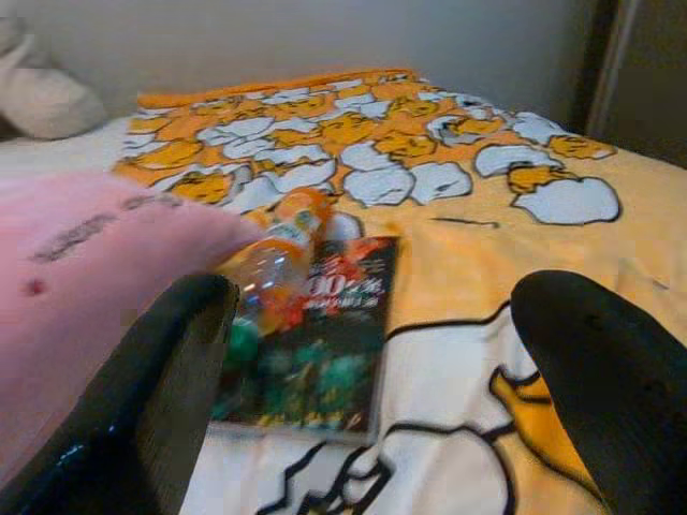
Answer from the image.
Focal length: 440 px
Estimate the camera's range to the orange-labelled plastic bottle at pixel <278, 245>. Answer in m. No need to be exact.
0.37 m
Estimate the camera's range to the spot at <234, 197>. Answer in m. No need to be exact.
0.64 m
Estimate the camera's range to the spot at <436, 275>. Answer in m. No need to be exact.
0.36 m
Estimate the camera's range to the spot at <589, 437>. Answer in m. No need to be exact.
0.08 m
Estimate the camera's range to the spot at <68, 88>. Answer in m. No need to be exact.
0.99 m
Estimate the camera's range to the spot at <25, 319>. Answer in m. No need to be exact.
0.25 m
